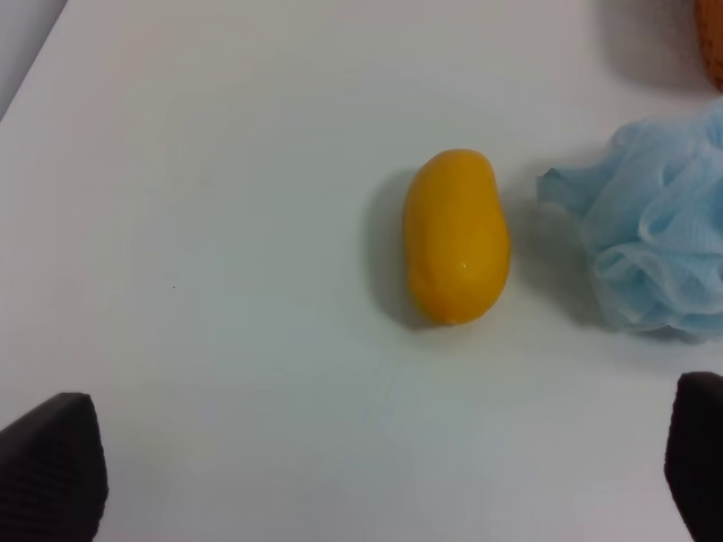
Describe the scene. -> A smooth yellow-orange fruit that looks like a mango lies on a plain white surface, with a light blue mesh puff to its right. Part of a reddish-brown object shows at the top right corner. Dark gripper fingers are visible at the lower left and right edges.
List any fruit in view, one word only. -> Mango
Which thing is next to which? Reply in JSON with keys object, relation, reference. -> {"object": "yellow-orange mango-like fruit", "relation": "next to", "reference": "light blue mesh puff"}
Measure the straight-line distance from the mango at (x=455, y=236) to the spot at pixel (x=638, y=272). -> The distance is about 7.6cm.
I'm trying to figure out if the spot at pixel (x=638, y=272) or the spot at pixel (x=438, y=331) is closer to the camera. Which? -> The closer one is the spot at pixel (x=638, y=272).
